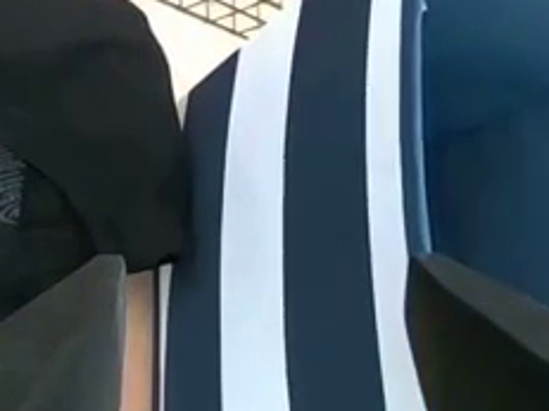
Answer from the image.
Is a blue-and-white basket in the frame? yes
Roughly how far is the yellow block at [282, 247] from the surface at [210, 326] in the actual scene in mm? The camera can't see the yellow block from here.
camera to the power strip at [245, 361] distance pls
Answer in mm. I don't see any power strip in this image.
